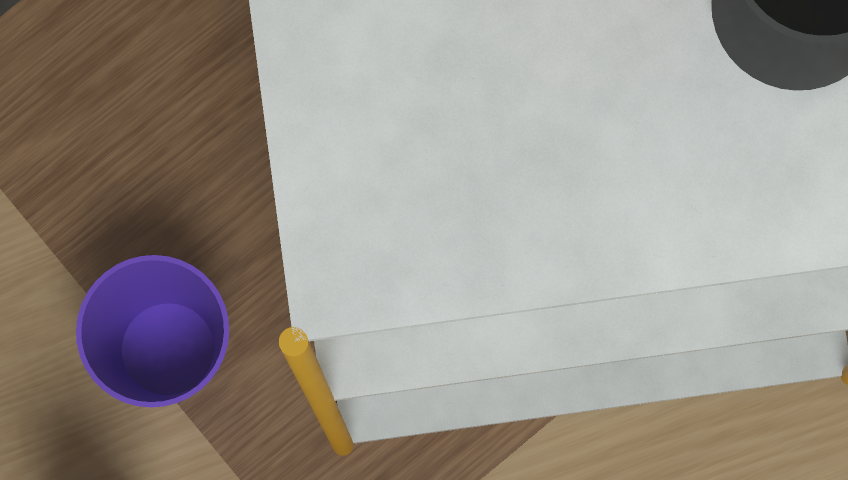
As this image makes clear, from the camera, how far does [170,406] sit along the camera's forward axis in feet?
5.823

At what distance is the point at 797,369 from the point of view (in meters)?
1.764

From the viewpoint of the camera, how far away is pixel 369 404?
1.764 meters

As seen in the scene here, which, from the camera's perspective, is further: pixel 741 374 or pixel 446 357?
pixel 741 374

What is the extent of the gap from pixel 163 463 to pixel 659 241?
576 millimetres

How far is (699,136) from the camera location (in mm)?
1278

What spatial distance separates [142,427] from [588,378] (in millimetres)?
267

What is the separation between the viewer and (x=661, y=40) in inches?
50.57

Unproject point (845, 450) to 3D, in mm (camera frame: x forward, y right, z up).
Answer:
(1765, 250, -125)

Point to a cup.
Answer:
[152,331]

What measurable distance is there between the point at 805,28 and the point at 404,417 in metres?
0.550

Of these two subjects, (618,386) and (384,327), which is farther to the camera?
(618,386)

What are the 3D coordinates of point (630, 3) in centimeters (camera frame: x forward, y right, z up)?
(128.7, 8.9, 10.2)

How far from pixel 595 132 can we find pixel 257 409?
0.542m

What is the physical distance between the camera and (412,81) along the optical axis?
128.3cm

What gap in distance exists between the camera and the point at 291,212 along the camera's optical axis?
1275 mm

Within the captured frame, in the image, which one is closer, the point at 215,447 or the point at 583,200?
the point at 583,200

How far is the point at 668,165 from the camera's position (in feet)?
4.186
